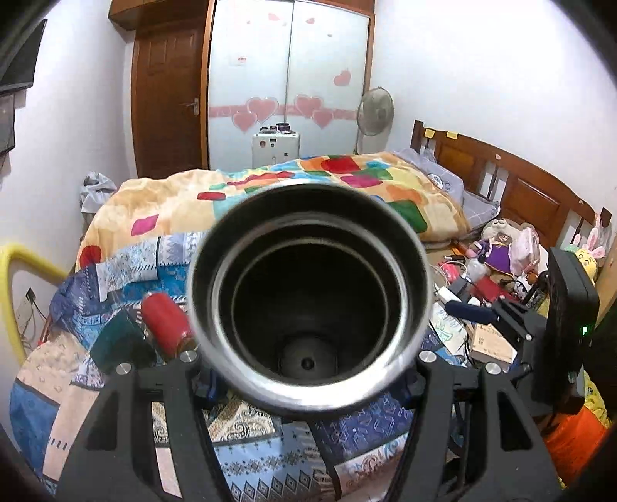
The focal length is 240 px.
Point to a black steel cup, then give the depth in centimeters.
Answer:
(309, 301), 13.4 centimeters

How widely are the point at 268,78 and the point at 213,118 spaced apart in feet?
1.97

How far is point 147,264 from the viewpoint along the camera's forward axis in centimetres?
48.0

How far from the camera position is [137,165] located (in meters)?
2.10

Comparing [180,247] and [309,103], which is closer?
[180,247]

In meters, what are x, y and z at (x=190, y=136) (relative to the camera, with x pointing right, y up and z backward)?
(-1.309, 1.241, -2.173)

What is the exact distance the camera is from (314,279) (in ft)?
0.43

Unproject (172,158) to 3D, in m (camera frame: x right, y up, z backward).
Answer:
(-1.542, 1.021, -2.235)

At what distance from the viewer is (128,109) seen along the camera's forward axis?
5.579ft

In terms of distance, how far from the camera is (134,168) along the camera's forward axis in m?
2.08

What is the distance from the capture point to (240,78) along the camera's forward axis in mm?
1593

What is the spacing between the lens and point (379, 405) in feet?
0.76

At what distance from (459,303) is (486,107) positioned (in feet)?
4.68

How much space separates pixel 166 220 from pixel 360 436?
0.64m

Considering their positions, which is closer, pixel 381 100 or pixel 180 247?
pixel 180 247

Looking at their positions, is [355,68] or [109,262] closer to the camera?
[109,262]

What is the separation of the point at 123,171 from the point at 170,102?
0.90m

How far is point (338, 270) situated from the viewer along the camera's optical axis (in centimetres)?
12.6

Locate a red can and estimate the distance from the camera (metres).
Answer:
[166,324], 0.253 metres
